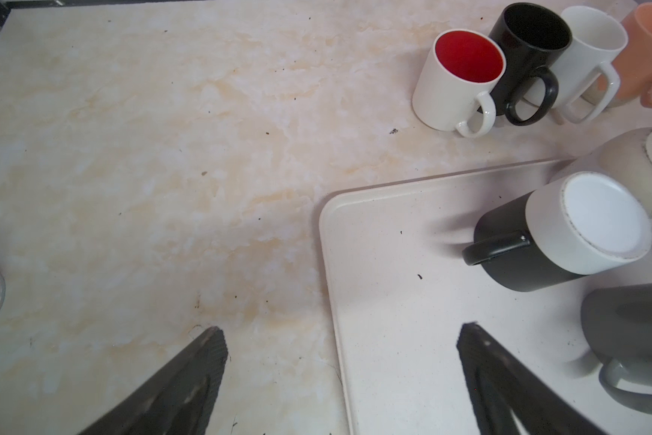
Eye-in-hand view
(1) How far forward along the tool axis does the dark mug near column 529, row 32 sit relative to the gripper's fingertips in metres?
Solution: about 0.313 m
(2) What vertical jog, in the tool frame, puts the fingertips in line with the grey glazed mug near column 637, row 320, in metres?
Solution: down: 0.096 m
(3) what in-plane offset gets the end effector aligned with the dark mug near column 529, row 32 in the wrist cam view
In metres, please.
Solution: right: 0.247 m, then up: 0.122 m
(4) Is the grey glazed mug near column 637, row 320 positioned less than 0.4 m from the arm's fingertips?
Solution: yes
